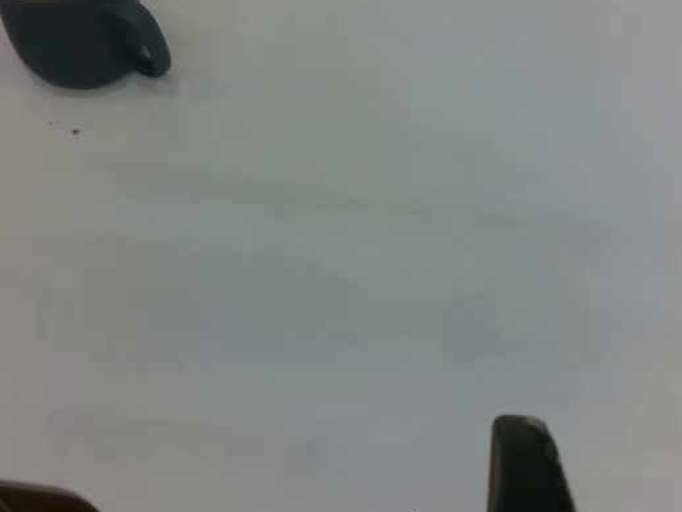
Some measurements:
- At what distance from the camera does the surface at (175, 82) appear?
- 595 mm
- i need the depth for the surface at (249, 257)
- 523 mm
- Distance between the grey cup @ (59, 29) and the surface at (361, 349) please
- 288 mm
